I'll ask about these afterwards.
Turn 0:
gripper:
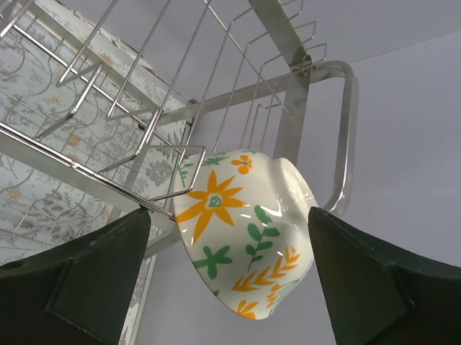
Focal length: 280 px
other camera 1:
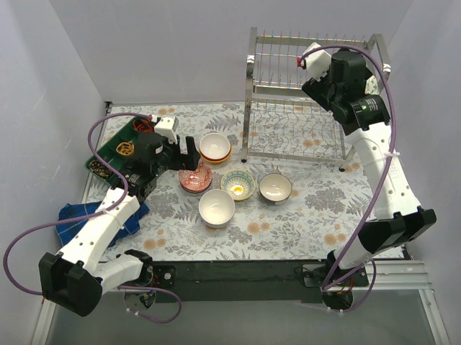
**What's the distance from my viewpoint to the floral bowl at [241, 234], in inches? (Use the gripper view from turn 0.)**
The camera is 5.9 inches from the floral bowl at [241, 234].

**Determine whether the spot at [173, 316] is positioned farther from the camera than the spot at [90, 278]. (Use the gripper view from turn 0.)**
yep

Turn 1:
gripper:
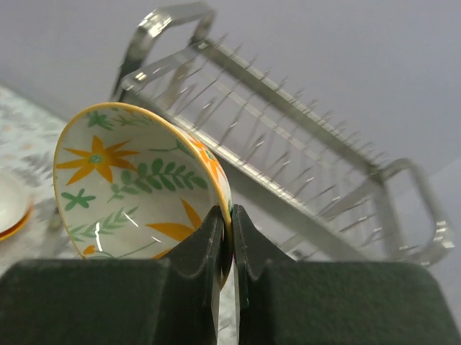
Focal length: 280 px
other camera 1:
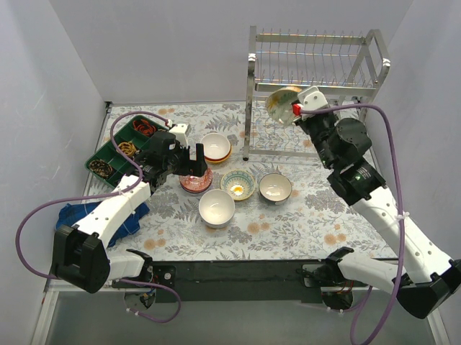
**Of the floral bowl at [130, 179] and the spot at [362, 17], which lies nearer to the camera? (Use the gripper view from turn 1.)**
It looks like the floral bowl at [130, 179] is nearer.

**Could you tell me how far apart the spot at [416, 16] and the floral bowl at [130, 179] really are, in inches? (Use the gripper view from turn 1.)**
Roughly 19.9 inches.

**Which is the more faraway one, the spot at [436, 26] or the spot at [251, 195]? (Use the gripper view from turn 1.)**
The spot at [436, 26], by depth.

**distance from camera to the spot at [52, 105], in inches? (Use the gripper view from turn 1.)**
I'd say 26.4 inches.

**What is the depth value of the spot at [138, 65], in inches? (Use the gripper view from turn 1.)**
10.9 inches.

